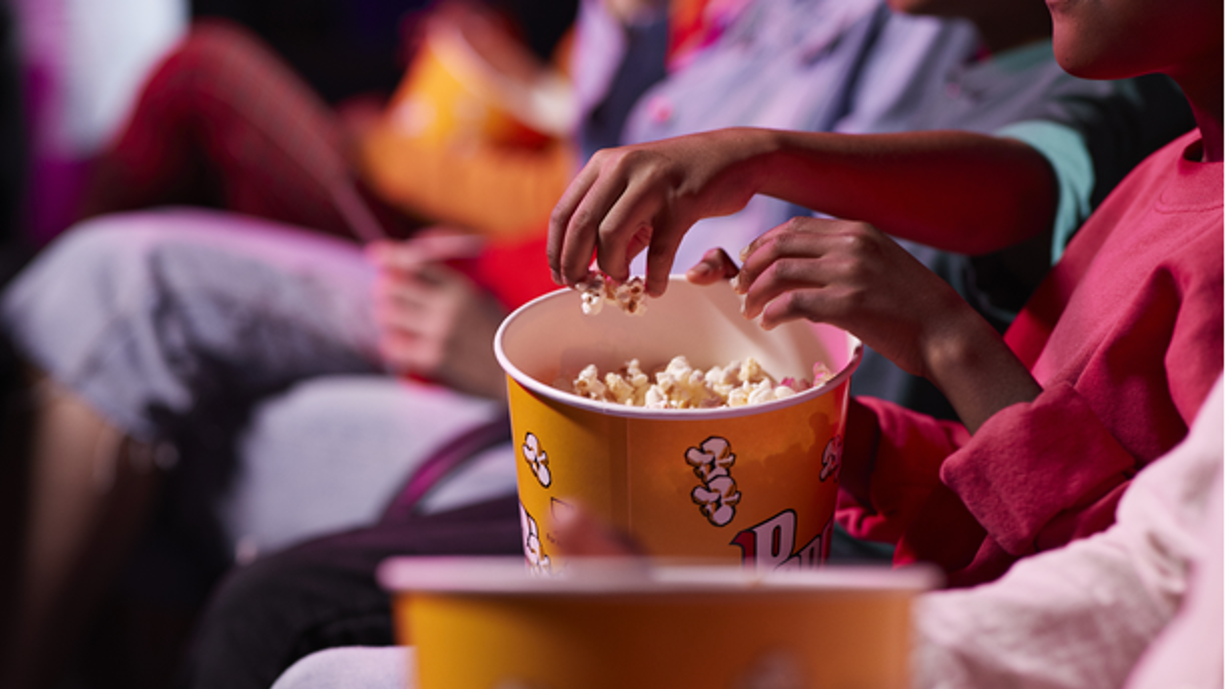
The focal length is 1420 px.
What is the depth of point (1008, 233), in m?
0.897
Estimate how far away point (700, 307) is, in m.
0.870
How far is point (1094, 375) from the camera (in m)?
0.739
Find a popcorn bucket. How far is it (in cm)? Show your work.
Position in the image: (676, 449)
Endpoints: (507, 385), (836, 469)
Apparent span = √((836 − 507)² + (469 − 385)²) = 340 px
Actual span ≈ 18.0 cm
Depth = focal length × actual span ÷ apparent span = 1420 × 18.0 ÷ 340 = 75.2 cm
